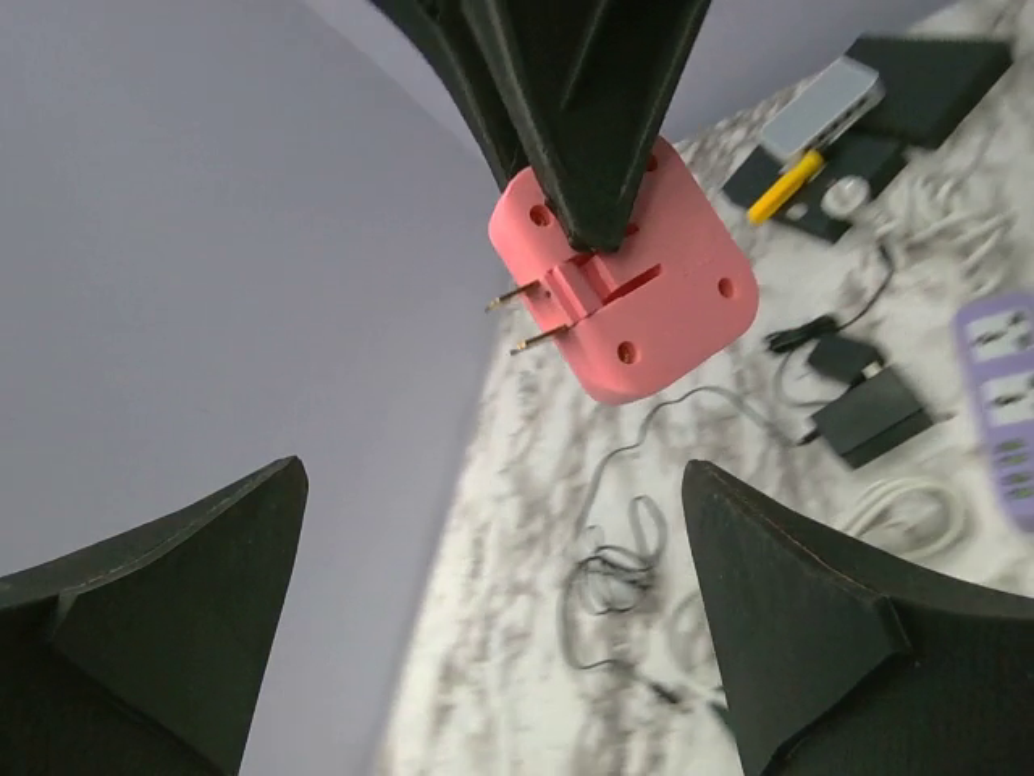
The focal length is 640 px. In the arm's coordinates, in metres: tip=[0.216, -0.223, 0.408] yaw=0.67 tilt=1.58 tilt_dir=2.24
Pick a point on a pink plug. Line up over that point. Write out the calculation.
Pink plug: pixel (640, 314)
Spot straight below the gripper: (1016, 740)
Gap right in the image ≈ 0.037 m (measured parallel to the ground, though from here the point appears left of the landing spot)
Gap up in the image ≈ 0.037 m
Image right, in the arm's axes = (cos(yaw), sin(yaw)) = (cos(0.67), sin(0.67)) = (0.784, 0.621)
Image up, in the arm's axes = (-sin(yaw), cos(yaw)) = (-0.621, 0.784)
Move = gap right × image right + gap up × image up = 0.037 × (0.784, 0.621) + 0.037 × (-0.621, 0.784) = (0.006, 0.052) m
New position = tip + move = (0.216, -0.223) + (0.006, 0.052) = (0.222, -0.171) m
Distance to move = √(0.006² + 0.052²) = 0.052 m
Lined up to begin with (within 0.02 m)? 0.052 ≥ 0.02, so no
